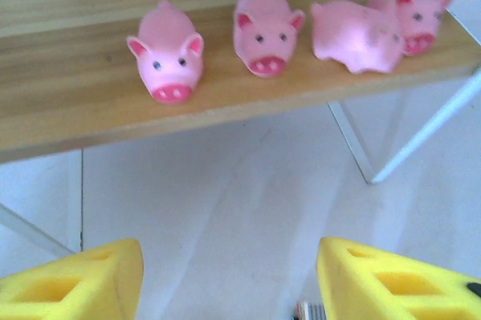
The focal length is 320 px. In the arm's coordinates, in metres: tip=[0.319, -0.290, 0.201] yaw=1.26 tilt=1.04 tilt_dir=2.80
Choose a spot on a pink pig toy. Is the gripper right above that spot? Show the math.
Pink pig toy: pixel (168, 46)
Where the gripper would land: (216, 312)
Gap right in the picture ~ -0.027 m
Gap up in the picture ~ 0.087 m
Picture right, in the arm's axes = (cos(yaw), sin(yaw)) = (cos(1.26), sin(1.26)) = (0.306, 0.952)
Picture up, in the arm's axes = (-sin(yaw), cos(yaw)) = (-0.952, 0.306)
Move = gap right * picture right + gap up * picture up = -0.027 * (0.306, 0.952) + 0.087 * (-0.952, 0.306) = (-0.091, 0.001) m
Target = tip + move = (0.319, -0.290) + (-0.091, 0.001) = (0.228, -0.289) m
Length of the move = sqrt((-0.091)**2 + 0.001**2) = 0.091 m
Lined up (within 0.02 m)? 0.091 >= 0.02, so no
